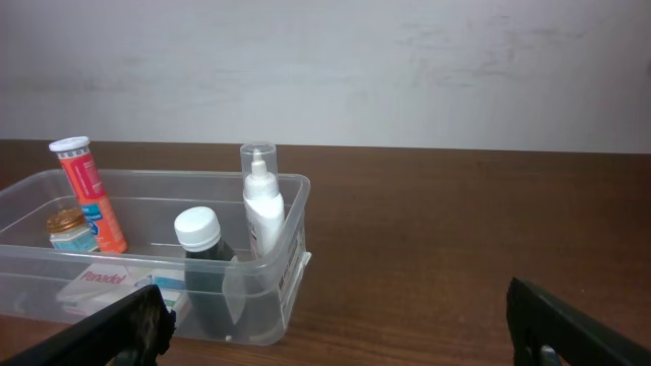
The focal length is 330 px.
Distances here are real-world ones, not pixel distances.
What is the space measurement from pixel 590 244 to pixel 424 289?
20.0 centimetres

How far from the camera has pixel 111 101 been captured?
69.7 cm

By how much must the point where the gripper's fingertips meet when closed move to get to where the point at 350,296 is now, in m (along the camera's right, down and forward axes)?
(0.027, 0.074, 0.219)

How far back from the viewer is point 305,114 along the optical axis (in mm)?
619

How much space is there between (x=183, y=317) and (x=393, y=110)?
45.9cm

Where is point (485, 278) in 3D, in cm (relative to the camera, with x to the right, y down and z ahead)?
(16.0, 9.5, 32.2)

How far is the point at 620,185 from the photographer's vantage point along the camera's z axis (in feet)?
1.483

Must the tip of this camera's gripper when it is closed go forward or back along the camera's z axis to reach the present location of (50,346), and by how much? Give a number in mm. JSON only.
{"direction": "back", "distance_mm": 31}

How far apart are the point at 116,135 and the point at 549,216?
82.8 cm

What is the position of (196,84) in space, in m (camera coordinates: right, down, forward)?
(-0.243, -0.187, 0.636)

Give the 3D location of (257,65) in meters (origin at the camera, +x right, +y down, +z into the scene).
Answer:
(-0.116, -0.209, 0.593)

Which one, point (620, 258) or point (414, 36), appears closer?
point (620, 258)

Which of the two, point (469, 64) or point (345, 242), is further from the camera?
point (469, 64)

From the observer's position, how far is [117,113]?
2.322 ft

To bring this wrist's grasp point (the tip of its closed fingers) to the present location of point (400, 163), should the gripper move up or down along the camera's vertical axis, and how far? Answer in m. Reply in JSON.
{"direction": "up", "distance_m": 0.066}

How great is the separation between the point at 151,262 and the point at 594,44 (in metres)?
0.627

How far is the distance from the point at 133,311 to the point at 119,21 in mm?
707

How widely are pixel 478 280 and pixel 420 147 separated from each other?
32.3cm

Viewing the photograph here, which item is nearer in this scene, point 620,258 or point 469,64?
point 620,258

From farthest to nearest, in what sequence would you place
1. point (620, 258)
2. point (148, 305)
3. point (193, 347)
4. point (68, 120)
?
1. point (68, 120)
2. point (620, 258)
3. point (193, 347)
4. point (148, 305)

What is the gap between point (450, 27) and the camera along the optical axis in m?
0.502

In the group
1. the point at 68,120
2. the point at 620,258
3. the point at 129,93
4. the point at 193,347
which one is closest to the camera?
the point at 193,347

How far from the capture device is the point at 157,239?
0.398 m

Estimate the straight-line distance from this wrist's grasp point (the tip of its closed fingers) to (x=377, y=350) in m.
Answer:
0.203

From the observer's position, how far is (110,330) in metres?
0.071

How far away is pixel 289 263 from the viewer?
263 mm

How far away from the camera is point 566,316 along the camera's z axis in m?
0.071
